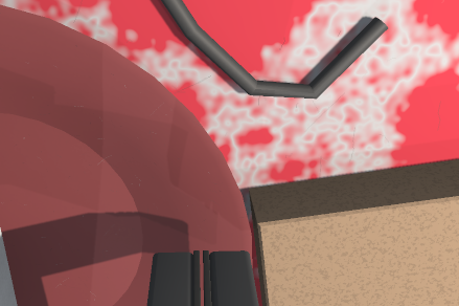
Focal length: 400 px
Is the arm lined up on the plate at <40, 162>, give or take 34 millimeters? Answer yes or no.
no
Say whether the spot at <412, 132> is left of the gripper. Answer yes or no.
no
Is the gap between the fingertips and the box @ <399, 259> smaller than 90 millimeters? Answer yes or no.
yes
